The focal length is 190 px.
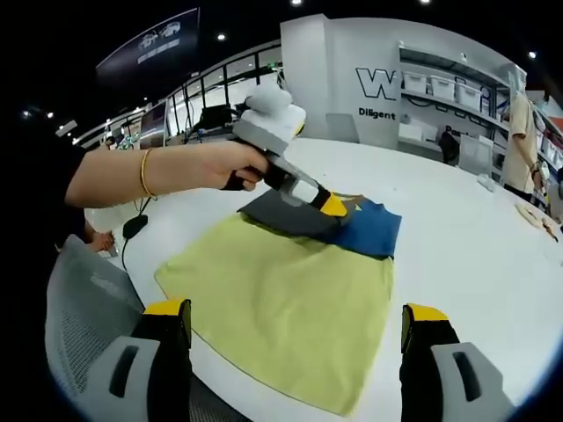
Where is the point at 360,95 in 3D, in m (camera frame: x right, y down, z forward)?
(0.958, -1.740, 2.029)

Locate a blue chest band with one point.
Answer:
[371,230]

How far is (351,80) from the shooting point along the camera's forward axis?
1.949m

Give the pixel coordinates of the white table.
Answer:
(466,255)

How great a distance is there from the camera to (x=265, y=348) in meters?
0.178

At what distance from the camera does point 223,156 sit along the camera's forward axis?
17.8cm

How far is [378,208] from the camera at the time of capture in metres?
0.398

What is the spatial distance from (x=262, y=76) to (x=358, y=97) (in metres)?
2.056

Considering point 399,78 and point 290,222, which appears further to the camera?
point 399,78

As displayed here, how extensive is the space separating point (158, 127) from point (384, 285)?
0.873 metres

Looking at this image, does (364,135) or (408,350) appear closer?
(408,350)

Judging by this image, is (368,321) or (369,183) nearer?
(368,321)

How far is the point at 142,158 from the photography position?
152 mm

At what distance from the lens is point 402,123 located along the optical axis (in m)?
1.558

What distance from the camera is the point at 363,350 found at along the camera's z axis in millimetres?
165

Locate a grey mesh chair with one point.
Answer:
(88, 308)

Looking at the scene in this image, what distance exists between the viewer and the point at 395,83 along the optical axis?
1.687 meters

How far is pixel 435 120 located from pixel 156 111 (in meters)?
2.849

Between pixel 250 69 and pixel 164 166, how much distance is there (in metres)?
4.145

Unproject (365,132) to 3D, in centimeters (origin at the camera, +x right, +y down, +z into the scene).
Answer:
(105.3, -124.9, 227.9)

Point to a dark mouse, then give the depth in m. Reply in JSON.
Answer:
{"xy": [135, 226], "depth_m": 0.394}
